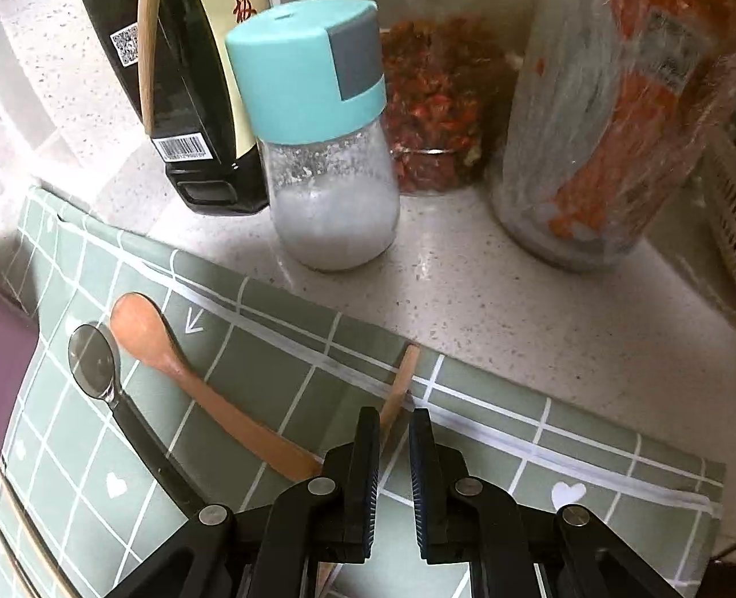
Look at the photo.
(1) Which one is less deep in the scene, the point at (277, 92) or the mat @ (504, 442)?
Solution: point at (277, 92)
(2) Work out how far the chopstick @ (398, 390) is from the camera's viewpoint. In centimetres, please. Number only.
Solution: 13.4
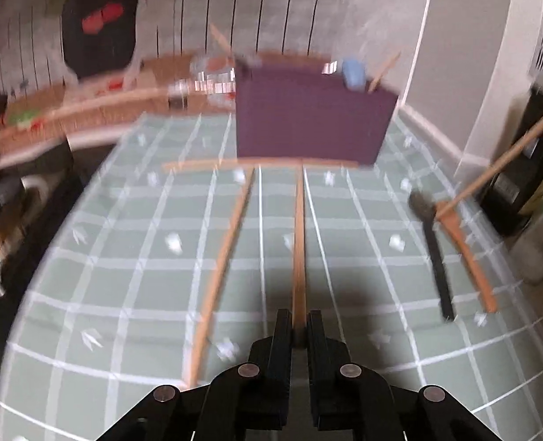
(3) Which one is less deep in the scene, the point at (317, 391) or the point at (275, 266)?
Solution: point at (317, 391)
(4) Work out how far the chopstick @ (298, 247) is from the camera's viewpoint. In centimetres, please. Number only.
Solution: 21.9
